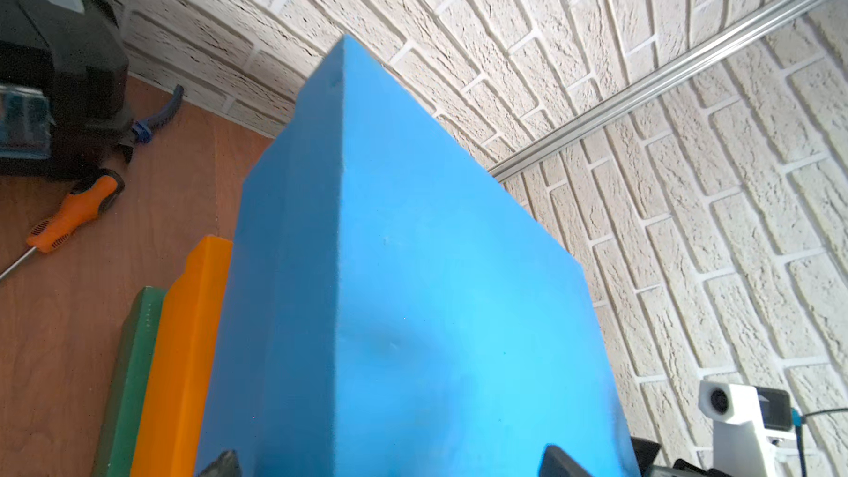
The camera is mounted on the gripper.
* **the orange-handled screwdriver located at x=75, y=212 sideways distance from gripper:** left by 31.5 centimeters
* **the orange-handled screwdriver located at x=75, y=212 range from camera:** 31.1 centimeters
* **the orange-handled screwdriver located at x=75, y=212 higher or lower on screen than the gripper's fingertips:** higher
